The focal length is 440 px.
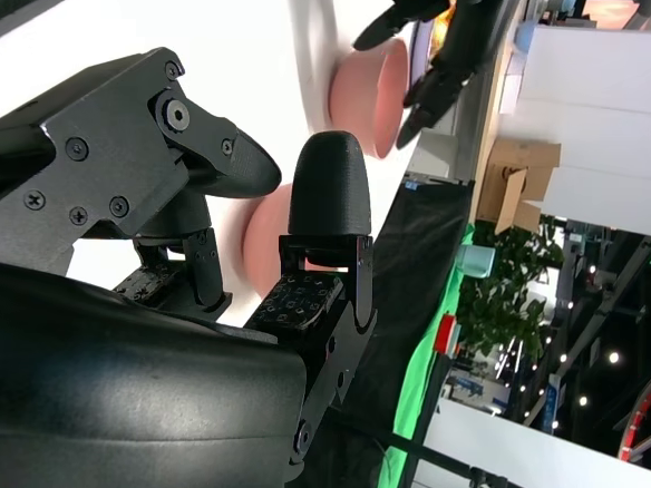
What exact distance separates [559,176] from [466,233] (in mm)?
1295

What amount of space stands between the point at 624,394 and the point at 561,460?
434.0 centimetres

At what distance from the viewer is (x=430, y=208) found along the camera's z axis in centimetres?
112.9

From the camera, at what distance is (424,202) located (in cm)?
113.7

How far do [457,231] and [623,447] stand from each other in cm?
572.9

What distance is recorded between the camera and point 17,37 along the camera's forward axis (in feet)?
0.532

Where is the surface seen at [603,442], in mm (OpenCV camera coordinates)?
(3470, 2484, 5428)

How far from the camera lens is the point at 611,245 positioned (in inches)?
188.38

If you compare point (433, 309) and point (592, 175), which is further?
point (592, 175)

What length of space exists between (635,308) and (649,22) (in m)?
3.628

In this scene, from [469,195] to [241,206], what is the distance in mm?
919

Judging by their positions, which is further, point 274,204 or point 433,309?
point 433,309

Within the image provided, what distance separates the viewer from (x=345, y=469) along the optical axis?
98.4cm

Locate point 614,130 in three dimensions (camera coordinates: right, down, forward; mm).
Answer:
(1271, -498, 1945)

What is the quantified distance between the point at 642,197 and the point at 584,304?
11.645 feet

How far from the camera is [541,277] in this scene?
13.821ft

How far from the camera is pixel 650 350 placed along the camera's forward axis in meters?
4.775

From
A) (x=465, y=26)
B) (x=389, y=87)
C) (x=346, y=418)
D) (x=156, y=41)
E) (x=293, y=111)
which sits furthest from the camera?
(x=346, y=418)

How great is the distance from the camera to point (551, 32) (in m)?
1.810

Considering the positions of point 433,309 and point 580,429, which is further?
point 580,429

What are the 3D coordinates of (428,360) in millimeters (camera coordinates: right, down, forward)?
(282, 320, 1203)

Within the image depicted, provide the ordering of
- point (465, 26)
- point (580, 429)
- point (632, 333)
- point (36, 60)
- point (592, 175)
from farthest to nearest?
point (580, 429) > point (632, 333) > point (592, 175) > point (465, 26) > point (36, 60)

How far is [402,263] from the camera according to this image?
42.91 inches
